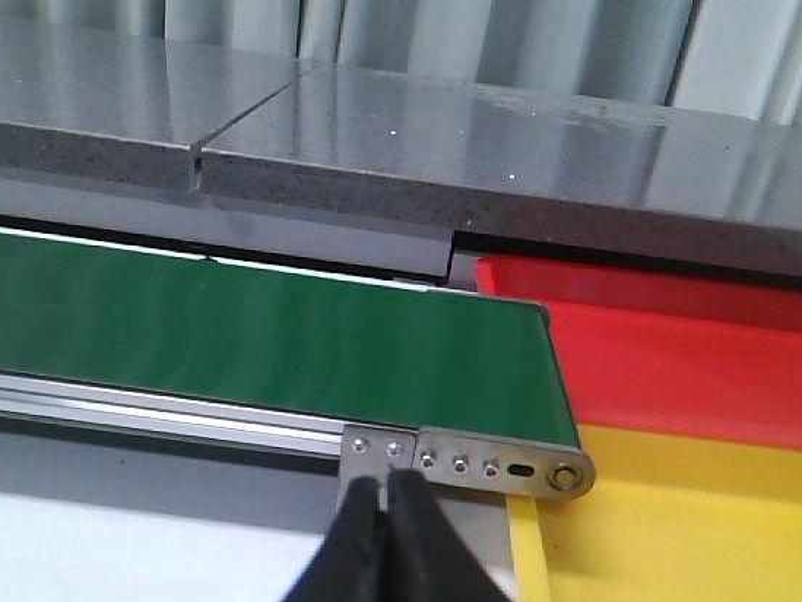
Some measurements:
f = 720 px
> If the yellow tray at (694,577) were picked up and set down at the green conveyor belt at (65,310), which way would it have moved across the image: left or right?
A) right B) left
B) left
> Does the yellow tray at (694,577) need to move down or up in the image so that it reaches the green conveyor belt at (65,310)?
A) up B) down
A) up
> Would 300 mm of travel straight ahead put the fingertips short of the yellow tray at (694,577)?
A) No B) Yes
A) No
